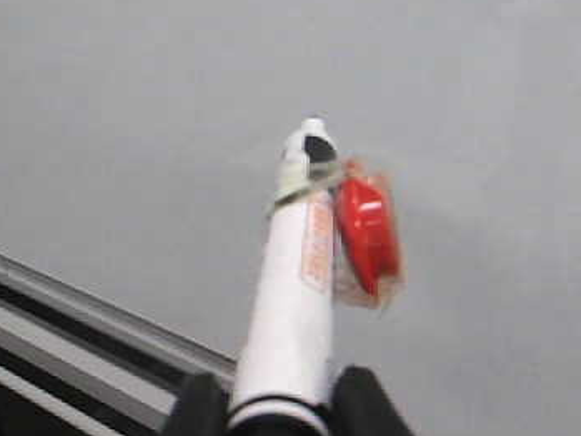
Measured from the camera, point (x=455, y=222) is 28.0cm away.
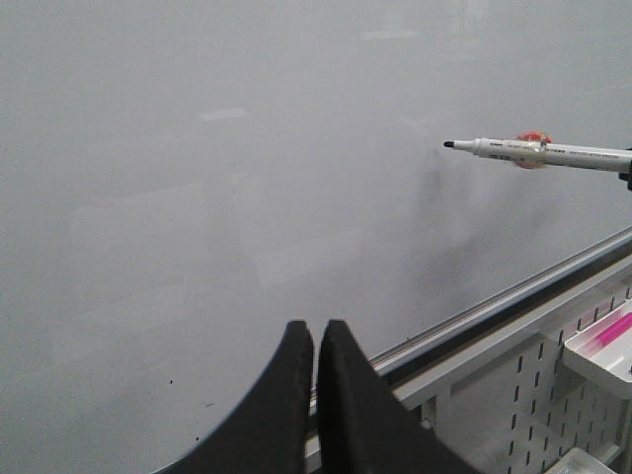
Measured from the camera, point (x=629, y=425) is 80.5cm away.
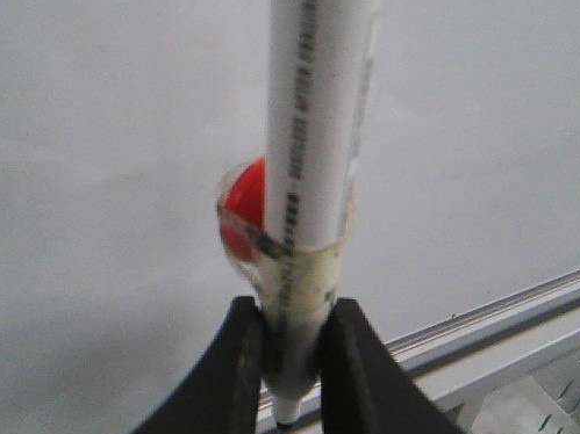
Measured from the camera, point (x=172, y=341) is 17.5cm away.
